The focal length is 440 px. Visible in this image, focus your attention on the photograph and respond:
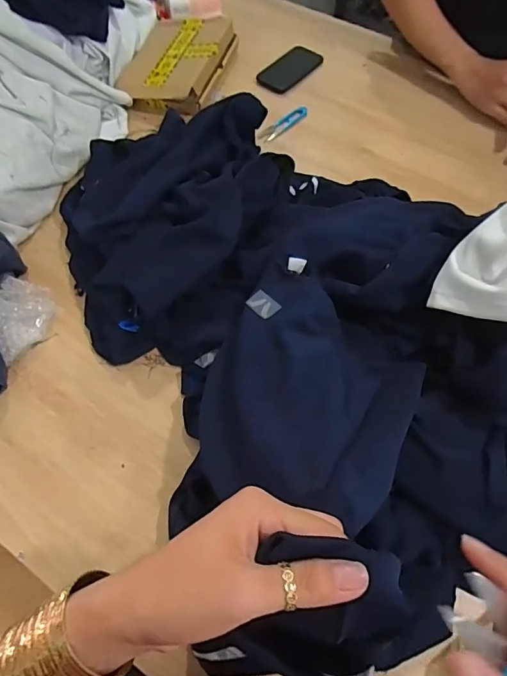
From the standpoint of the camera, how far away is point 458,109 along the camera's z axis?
0.874 metres

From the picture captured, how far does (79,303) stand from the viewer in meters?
0.681

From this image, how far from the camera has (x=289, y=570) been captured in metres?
0.195

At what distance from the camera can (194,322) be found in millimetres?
629

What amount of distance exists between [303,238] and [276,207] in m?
0.077

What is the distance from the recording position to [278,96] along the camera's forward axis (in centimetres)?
89.7

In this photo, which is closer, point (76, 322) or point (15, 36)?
point (76, 322)

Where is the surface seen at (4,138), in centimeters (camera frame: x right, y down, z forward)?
(-39.6, -31.6, 70.2)

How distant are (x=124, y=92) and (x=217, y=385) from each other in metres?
0.651

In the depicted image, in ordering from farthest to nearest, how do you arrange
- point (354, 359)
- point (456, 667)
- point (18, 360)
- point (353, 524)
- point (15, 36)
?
point (15, 36) > point (18, 360) > point (354, 359) > point (353, 524) > point (456, 667)

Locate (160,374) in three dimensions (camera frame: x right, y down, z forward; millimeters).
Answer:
(-131, 52, 626)

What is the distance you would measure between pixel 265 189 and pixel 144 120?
1.234ft

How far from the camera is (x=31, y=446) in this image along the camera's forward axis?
0.577 meters

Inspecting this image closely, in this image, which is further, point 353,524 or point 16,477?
point 16,477

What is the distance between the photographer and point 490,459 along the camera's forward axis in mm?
465

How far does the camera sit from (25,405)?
599mm

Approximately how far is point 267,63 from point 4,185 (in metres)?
0.609

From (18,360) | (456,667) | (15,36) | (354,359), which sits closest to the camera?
(456,667)

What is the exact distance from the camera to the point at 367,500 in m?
0.399

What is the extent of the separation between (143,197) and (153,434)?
32.9 centimetres

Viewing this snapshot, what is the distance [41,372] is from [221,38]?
29.50 inches

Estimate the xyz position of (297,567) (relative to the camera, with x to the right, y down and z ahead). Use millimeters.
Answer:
(20, 102, 197)
